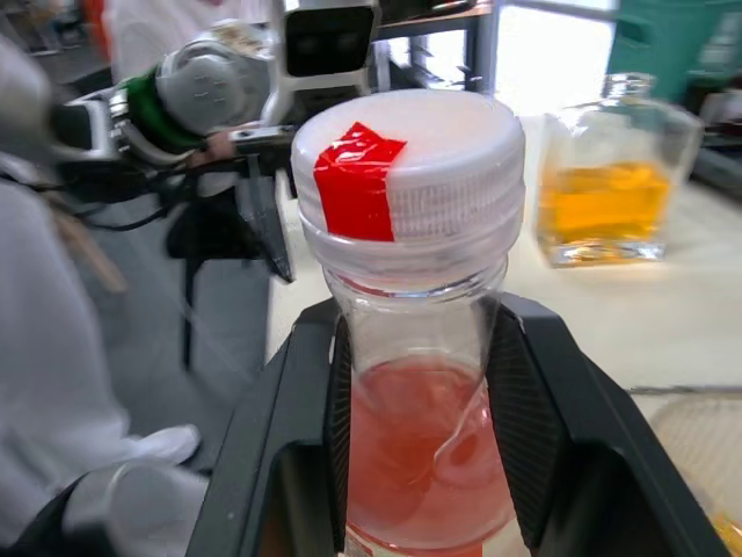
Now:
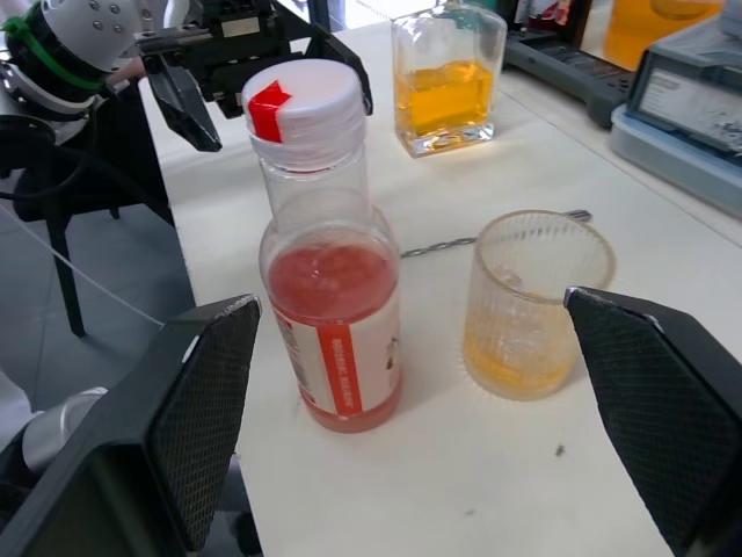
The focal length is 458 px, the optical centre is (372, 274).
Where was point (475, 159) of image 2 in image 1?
[633, 281]
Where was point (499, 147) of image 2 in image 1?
[666, 271]
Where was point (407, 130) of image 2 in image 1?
[547, 234]
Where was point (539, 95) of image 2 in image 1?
[725, 213]
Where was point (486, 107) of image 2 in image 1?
[655, 220]
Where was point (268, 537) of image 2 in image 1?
out of view
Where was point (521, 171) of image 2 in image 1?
[695, 306]
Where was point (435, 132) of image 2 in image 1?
[583, 242]
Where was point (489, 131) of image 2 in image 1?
[658, 250]
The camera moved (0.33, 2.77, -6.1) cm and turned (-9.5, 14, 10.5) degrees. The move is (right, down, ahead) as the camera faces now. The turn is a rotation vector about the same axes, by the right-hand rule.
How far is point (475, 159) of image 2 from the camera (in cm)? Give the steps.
Same point in image 1: (633, 281)
Lens distortion: small
With the camera's turn undone = (633, 281) rotated by (9.5, -14, -10.5) degrees = (495, 173)
Parallax in x = 495 - 475 = 20 px
Pixels from centre = 495 - 372 = 123 px
Depth = (focal length · move right - pixels from centre · move ahead) / parallax = (458 · 0.33 - 123 · (-6.1)) / 20 = (151.14 - (-750.3)) / 20 = 901.44 / 20 = 45.1 cm
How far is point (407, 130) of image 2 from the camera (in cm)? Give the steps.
Same point in image 1: (547, 234)
Lens distortion: small
With the camera's turn undone = (547, 234) rotated by (9.5, -14, -10.5) degrees = (415, 140)
Parallax in y = 140 - 130 = 10 px
Pixels from centre = 140 - 274 = -134 px
Depth = (focal length · move down - pixels from centre · move ahead) / parallax = (458 · 2.77 - (-134) · (-6.1)) / 10 = (1268.66 - 817.4) / 10 = 451.26 / 10 = 45.1 cm
